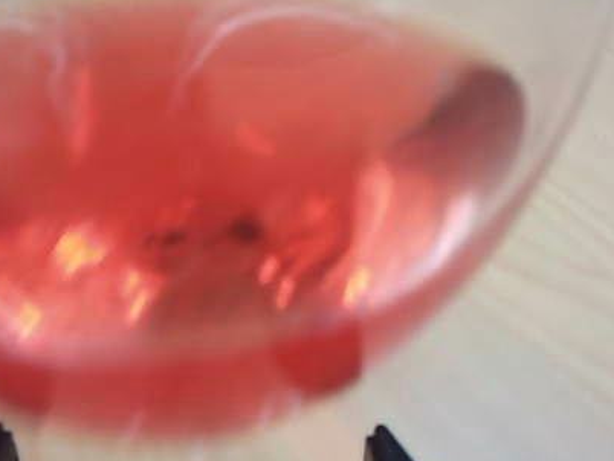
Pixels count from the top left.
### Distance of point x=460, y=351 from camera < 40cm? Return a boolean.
True

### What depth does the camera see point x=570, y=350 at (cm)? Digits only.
22.7

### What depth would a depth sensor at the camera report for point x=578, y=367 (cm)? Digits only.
22.2

